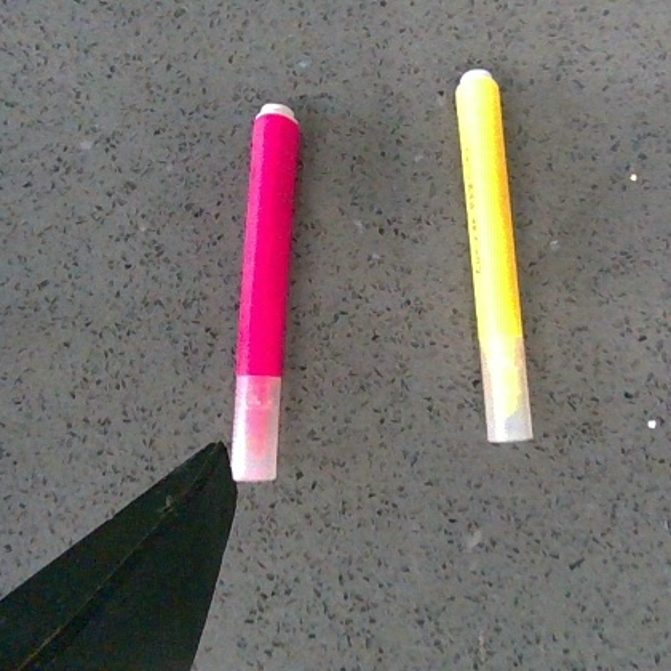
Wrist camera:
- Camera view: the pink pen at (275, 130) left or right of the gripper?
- Left
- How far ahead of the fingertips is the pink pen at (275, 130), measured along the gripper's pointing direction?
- 5.8 in
